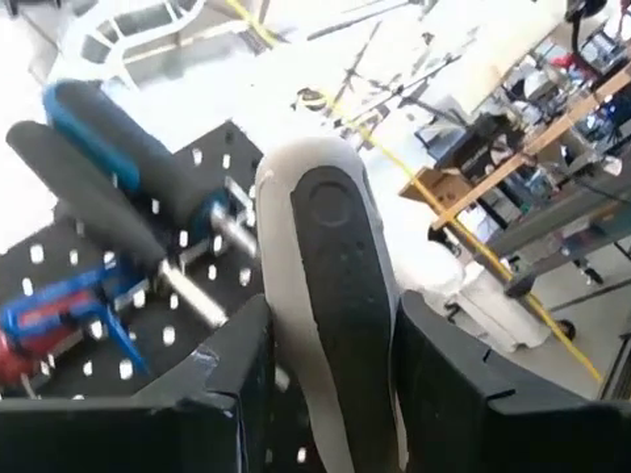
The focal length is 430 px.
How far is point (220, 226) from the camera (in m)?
0.218
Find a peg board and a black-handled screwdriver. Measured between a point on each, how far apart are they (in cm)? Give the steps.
Peg board: pixel (57, 254), depth ≈ 22.3 cm
Black-handled screwdriver: pixel (101, 208), depth ≈ 21.4 cm
Offset across the image ≈ 3.7 cm
Depth offset = 22.3 − 21.4 = 0.9 cm
Straight-line distance = √(offset across the image² + depth offset²) = √(3.7² + 0.9²) = 3.8 cm
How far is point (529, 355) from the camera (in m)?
2.673
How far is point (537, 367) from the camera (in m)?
2.478
